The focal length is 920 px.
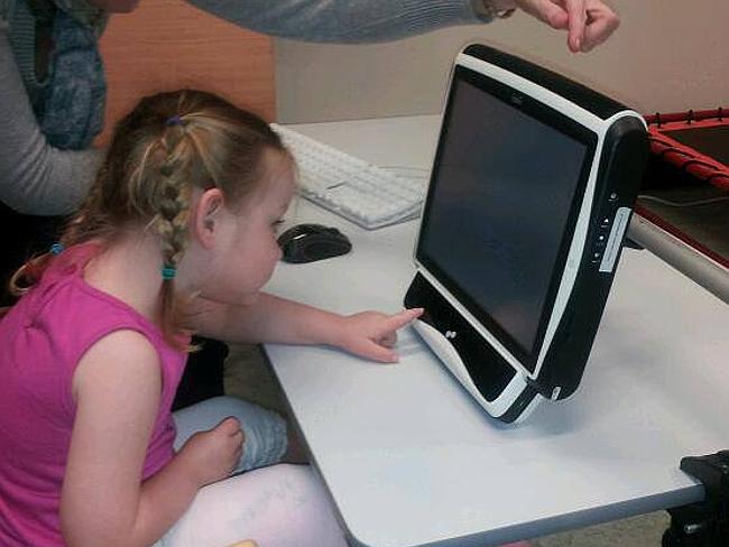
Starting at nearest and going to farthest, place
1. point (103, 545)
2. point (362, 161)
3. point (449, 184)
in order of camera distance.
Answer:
point (103, 545) < point (449, 184) < point (362, 161)

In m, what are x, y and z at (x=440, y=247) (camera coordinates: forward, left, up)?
(1.00, -0.08, 0.03)

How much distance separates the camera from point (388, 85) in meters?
1.86

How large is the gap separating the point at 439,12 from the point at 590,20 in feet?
0.80

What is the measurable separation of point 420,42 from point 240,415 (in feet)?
3.25

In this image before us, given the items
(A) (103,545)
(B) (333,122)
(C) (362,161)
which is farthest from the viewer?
(B) (333,122)

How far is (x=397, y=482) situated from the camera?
782mm

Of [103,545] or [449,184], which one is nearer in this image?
[103,545]

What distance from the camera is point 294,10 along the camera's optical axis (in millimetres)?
1215

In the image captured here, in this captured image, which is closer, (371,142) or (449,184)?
(449,184)

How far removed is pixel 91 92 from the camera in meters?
1.11

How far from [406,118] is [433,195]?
0.74 meters

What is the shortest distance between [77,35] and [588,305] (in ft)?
2.24

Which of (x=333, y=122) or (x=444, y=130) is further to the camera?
(x=333, y=122)

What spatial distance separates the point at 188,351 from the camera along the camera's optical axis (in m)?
0.91

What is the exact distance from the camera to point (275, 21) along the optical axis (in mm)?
1230

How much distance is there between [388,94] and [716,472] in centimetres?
124

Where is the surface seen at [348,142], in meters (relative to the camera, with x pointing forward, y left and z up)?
(1.54, 0.03, 0.22)

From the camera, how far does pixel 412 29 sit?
121 centimetres

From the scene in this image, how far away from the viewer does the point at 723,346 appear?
999 mm

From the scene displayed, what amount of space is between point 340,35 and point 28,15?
1.32ft

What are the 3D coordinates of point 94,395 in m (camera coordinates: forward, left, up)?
(0.78, 0.23, -0.10)

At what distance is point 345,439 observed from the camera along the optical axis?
0.83 meters
